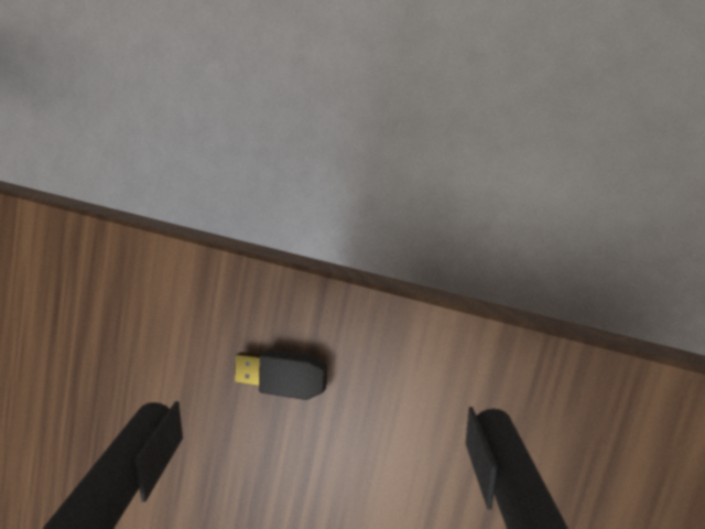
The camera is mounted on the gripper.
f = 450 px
<question>Does the spot at pixel (32, 39) or the USB stick at (282, 373) sit farther from the camera?</question>
<answer>spot at pixel (32, 39)</answer>
<question>Does the spot at pixel (98, 43) or the spot at pixel (649, 114) sit farther from the camera?</question>
<answer>spot at pixel (98, 43)</answer>
<question>How distant is the spot at pixel (32, 39) from the USB stick at (282, 373) (cm)? A rough figure will do. Digits only.</question>
<answer>160</answer>
